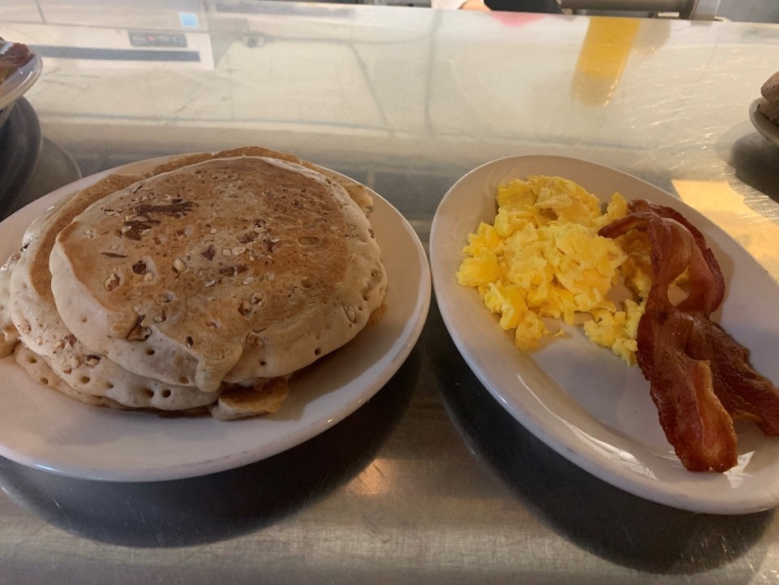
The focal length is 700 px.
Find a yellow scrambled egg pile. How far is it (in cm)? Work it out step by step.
Location: (557, 264)
Edges: (481, 223), (640, 314)
Apparent span = sqrt((640 - 481)^2 + (314 - 223)^2) = 183 px
True span: about 10.0 cm
Distance = focal length * true span / apparent span = 700 * 10.0 / 183 = 38.3 cm
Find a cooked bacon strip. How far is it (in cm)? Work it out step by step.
Location: (673, 335)
Edges: (656, 205), (702, 469)
Apparent span = sqrt((702 - 656)^2 + (469 - 205)^2) = 268 px
True span: about 13.0 cm
Distance = focal length * true span / apparent span = 700 * 13.0 / 268 = 34.0 cm
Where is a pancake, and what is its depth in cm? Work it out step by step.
Location: (220, 271)
Edges: (52, 286), (378, 259)
Apparent span = sqrt((378 - 52)^2 + (286 - 259)^2) = 327 px
True span: about 14.6 cm
Distance = focal length * true span / apparent span = 700 * 14.6 / 327 = 31.3 cm
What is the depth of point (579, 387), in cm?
33.9
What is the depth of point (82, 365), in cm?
29.2
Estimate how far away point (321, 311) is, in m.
0.311
